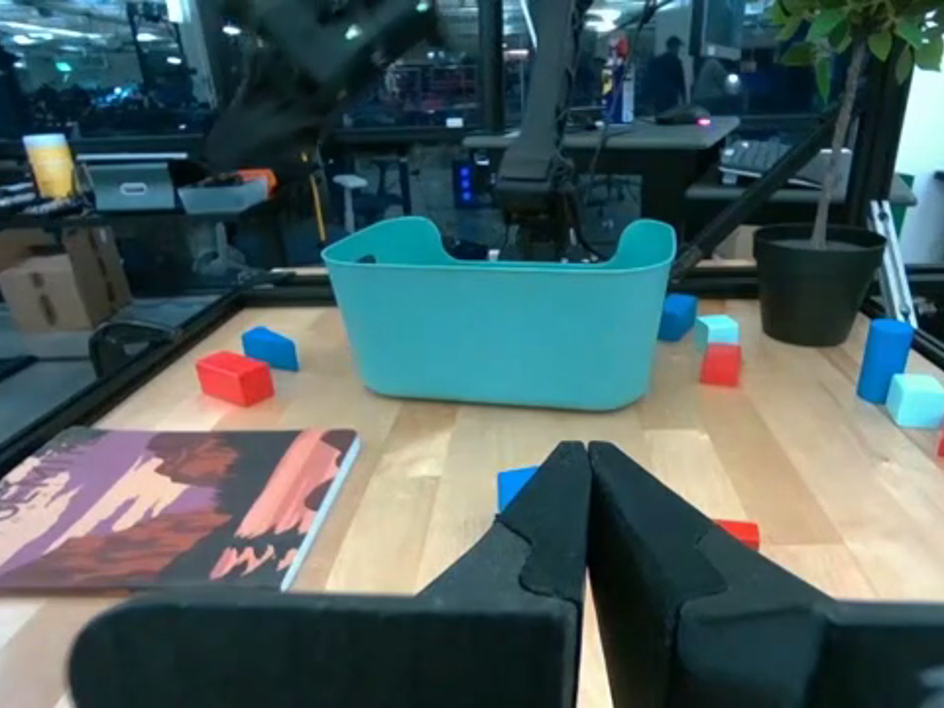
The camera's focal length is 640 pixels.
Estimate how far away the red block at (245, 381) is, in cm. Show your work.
Actual size: about 6.8 cm
Edge pixels: (198, 366), (273, 391)
Size in the image = sqrt((273 - 198)^2 + (391 - 366)^2) = 79 px
Distance = focal length * actual size / size in the image = 640 * 6.8 / 79 = 55.1 cm
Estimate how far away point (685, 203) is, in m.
1.133
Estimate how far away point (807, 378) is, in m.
0.566
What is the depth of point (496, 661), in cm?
3.5
